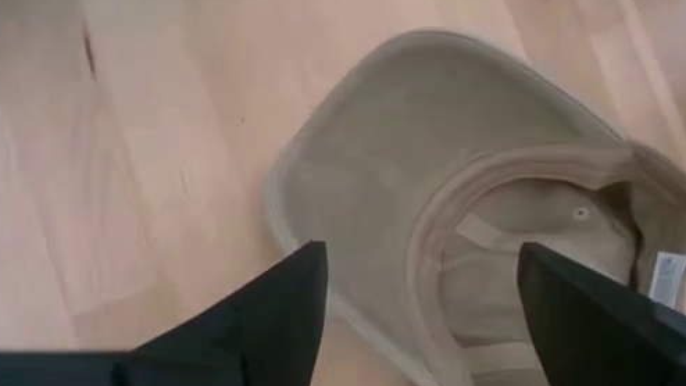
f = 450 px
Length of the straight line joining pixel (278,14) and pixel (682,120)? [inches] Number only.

10.6

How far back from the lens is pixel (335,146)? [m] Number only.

0.246

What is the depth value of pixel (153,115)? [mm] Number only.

237

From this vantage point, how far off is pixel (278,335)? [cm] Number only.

7.5

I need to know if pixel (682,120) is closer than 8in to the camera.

no

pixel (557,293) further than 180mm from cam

no

